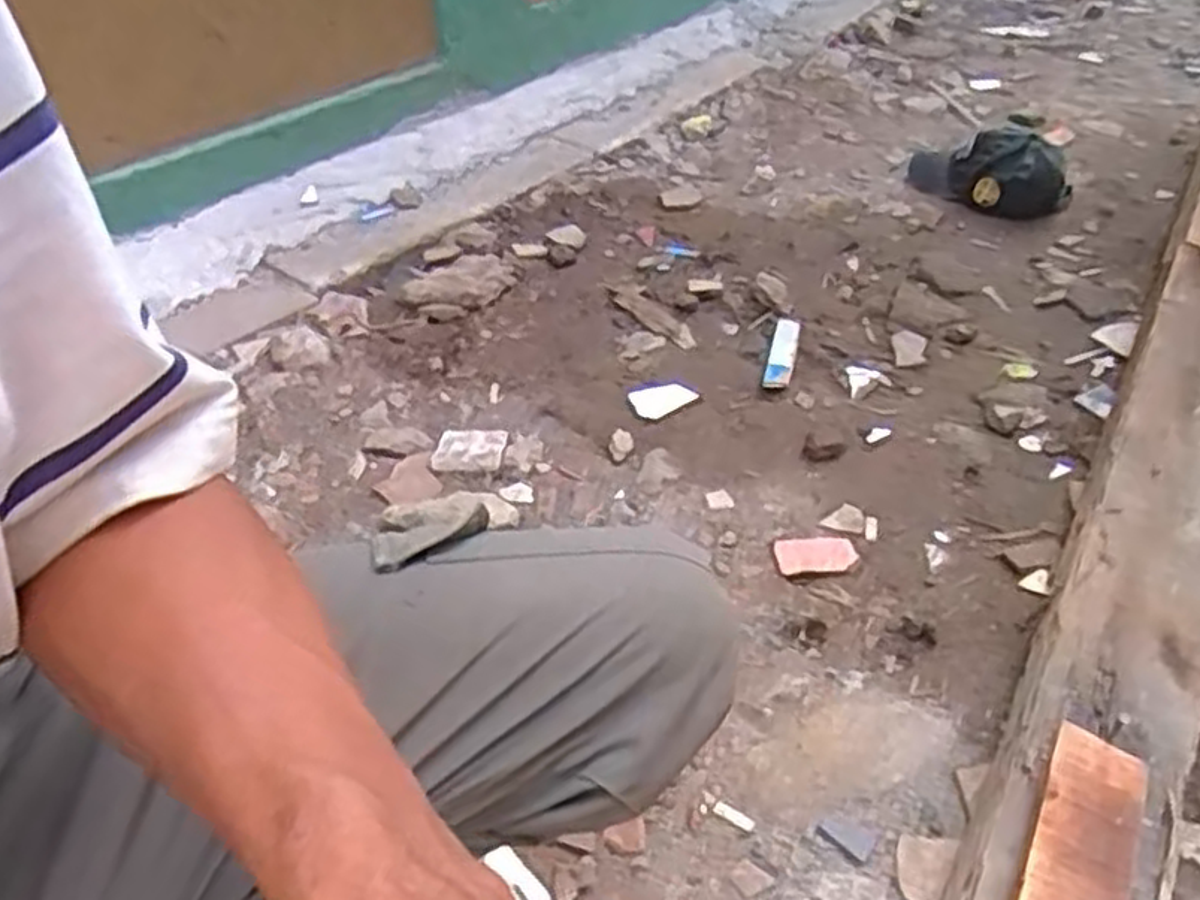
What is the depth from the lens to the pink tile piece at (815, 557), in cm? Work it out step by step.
Edge pixels: (774, 560), (858, 552)
Actual size across the view ≈ 8.0 cm
Size in the image = sqrt((858 - 774)^2 + (560 - 552)^2) = 84 px
Focal length ≈ 970 px
Distance = focal length * actual size / size in the image = 970 * 8.0 / 84 = 92.4 cm
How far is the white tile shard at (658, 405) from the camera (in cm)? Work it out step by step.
Edge pixels: (630, 406), (699, 394)
Actual size across the view ≈ 8.3 cm
Size in the image = sqrt((699 - 630)^2 + (406 - 394)^2) = 70 px
Distance = focal length * actual size / size in the image = 970 * 8.3 / 70 = 115.0 cm
